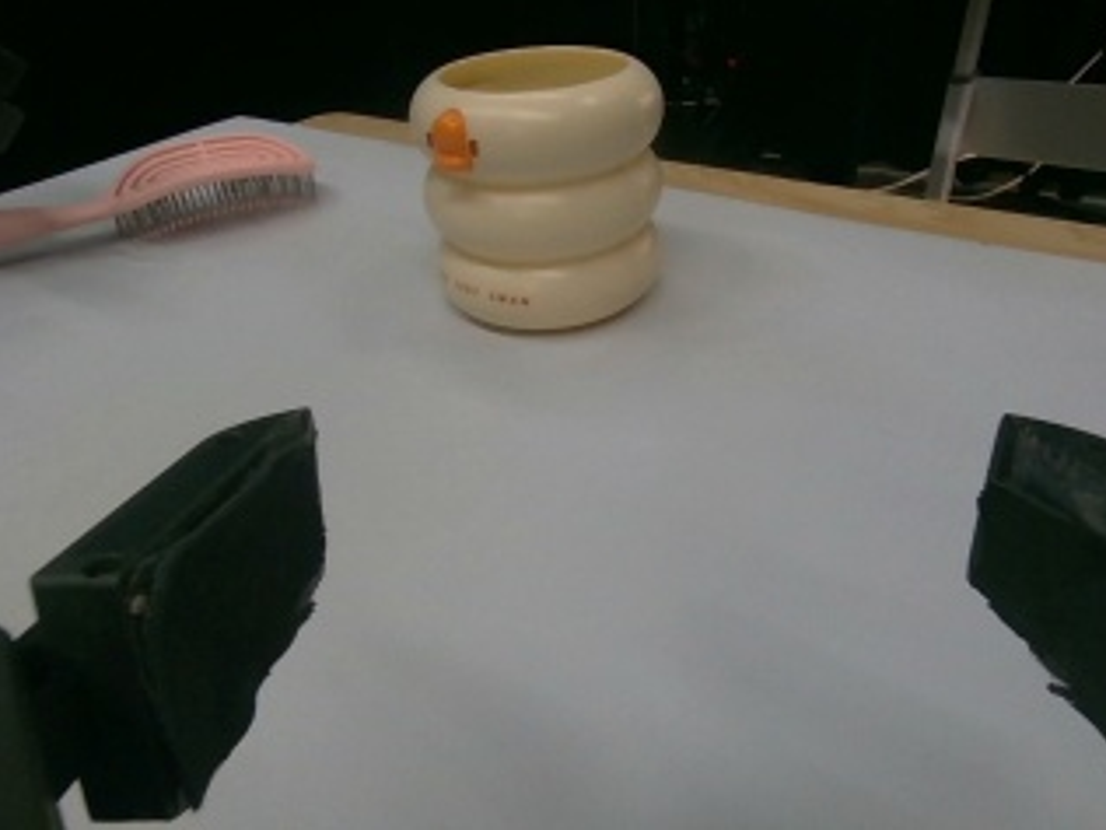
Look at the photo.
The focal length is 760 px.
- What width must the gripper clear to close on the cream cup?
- 95 millimeters
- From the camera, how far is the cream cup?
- 284 millimeters
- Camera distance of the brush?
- 435 millimeters
